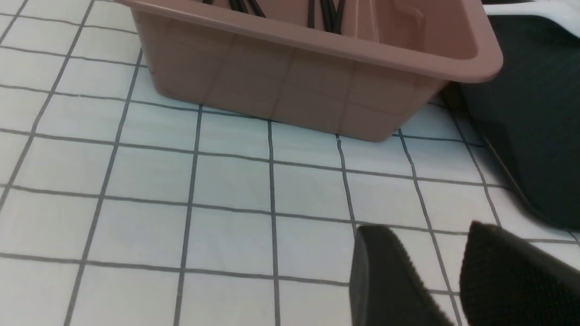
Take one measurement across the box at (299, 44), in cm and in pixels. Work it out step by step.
Real size ≈ 19.4 cm
Endpoints: (141, 44), (498, 44)
Apparent size = 498 − 141 = 357 px
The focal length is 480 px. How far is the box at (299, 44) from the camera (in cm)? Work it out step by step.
Depth = focal length × real size / apparent size = 480 × 19.4 / 357 = 26.1 cm
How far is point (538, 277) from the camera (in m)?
0.095
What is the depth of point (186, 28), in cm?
25.0
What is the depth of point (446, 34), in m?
0.295
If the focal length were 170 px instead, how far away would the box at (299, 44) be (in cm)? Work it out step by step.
Depth = focal length × real size / apparent size = 170 × 19.4 / 357 = 9.2 cm
